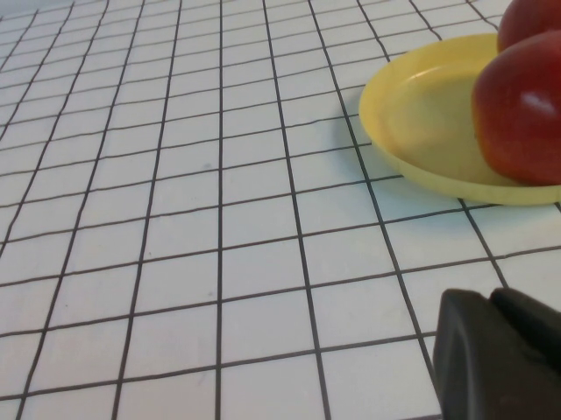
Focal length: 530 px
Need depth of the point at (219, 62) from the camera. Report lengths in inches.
19.8
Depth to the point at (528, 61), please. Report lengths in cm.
26.9
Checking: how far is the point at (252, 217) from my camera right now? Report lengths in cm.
33.5
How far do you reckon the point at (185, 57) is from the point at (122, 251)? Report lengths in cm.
26.3
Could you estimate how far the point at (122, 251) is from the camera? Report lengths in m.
0.330
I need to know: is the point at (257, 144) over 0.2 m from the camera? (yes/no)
yes
